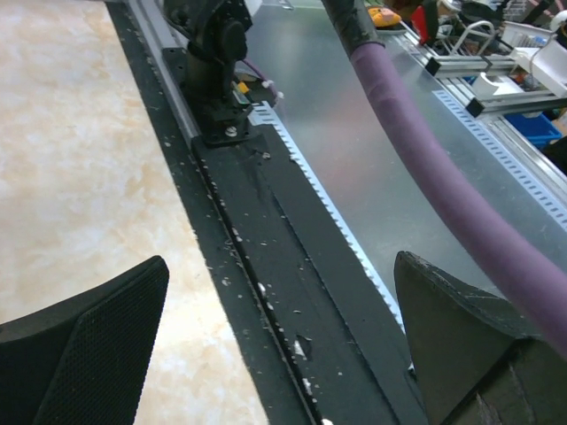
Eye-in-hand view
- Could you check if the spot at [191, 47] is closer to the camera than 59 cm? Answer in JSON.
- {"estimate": true}
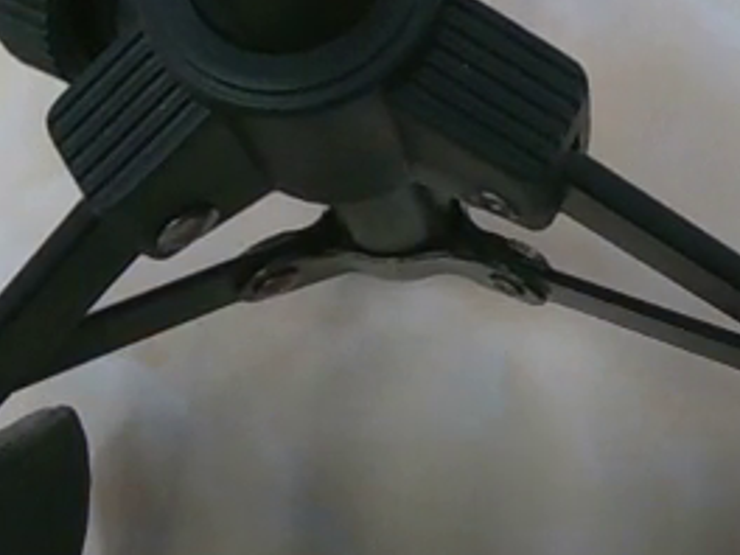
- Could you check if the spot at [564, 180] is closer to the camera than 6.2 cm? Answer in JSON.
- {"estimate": false}
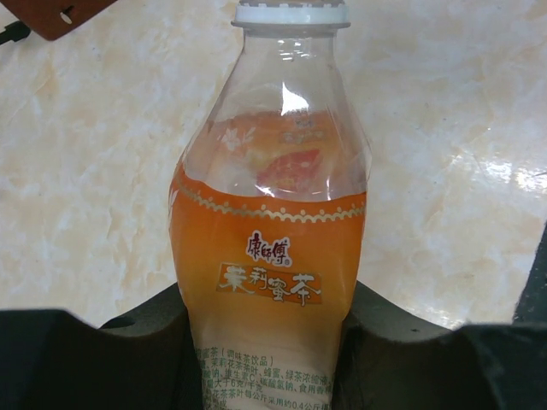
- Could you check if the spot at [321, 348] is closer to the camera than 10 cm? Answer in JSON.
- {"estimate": true}
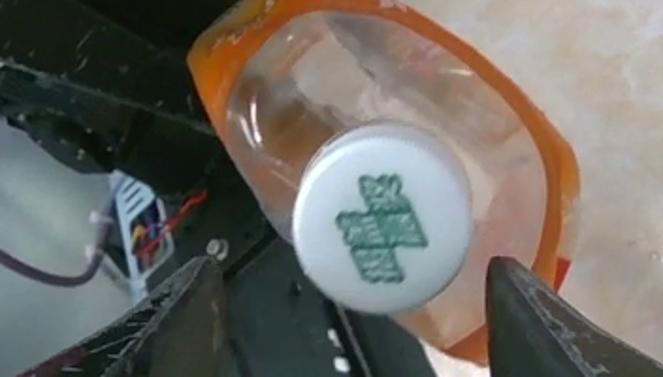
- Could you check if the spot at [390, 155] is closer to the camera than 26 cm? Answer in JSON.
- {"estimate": true}
